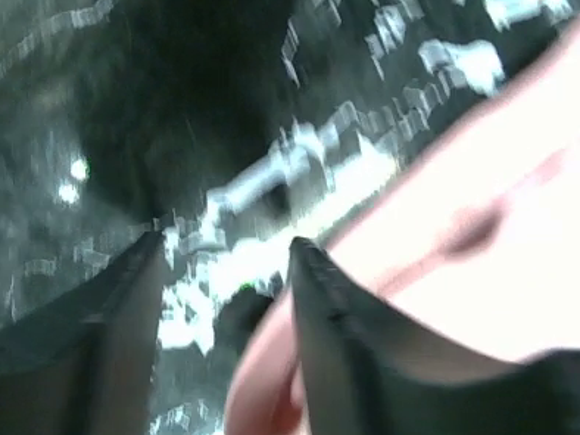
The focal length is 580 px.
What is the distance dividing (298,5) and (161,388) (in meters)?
0.128

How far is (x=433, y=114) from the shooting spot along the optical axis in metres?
0.151

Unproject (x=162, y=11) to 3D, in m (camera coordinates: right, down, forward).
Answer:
(-0.028, -0.046, 0.124)

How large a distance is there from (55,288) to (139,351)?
0.064 m

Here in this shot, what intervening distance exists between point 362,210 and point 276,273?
0.103 feet

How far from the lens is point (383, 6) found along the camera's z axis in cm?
13.3

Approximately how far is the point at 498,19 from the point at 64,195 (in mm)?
116

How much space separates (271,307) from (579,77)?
10.5cm

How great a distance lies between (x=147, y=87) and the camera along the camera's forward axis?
5.22 inches

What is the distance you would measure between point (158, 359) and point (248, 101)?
0.090m

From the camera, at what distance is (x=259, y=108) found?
141mm

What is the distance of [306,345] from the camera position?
0.118 metres

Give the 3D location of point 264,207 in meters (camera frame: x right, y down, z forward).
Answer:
(-0.007, -0.003, 0.157)

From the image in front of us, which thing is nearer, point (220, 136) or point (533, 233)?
point (220, 136)

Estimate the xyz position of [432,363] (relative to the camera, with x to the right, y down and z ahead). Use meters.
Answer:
(0.017, 0.018, 0.073)

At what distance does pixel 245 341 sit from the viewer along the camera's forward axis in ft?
0.600

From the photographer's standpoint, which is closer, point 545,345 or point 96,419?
point 96,419

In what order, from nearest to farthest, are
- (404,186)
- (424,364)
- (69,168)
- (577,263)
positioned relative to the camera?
(424,364) → (69,168) → (404,186) → (577,263)

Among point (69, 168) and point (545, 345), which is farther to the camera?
point (545, 345)

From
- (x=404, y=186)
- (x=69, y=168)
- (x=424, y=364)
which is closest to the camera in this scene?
(x=424, y=364)

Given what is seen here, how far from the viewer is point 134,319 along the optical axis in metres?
0.103

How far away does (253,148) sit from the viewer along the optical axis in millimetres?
146

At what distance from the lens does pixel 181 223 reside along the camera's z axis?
155 millimetres
